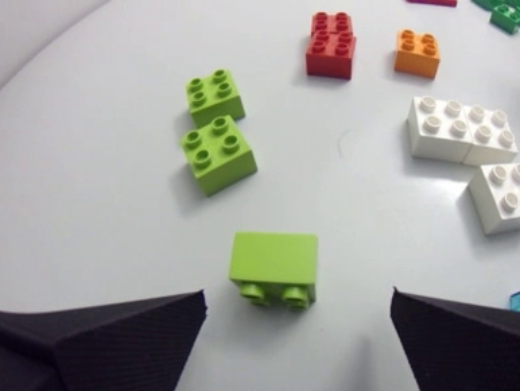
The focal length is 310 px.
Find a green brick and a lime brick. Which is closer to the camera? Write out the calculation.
Green brick: at (272, 267), depth ≈ 10.7 cm
Lime brick: at (218, 153), depth ≈ 14.9 cm
Compare the depths: 10.7 < 14.9
Answer: green brick
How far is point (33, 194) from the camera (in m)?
0.179
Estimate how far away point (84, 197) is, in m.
0.170
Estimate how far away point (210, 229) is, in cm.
15.1
